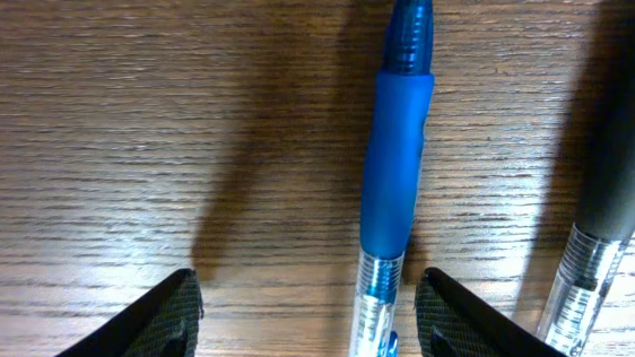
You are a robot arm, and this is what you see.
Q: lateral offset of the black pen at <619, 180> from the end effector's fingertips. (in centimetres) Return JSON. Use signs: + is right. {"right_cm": 6.3}
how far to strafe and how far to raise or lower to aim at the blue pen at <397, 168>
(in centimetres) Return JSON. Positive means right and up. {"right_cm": 1.7, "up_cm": 3.8}
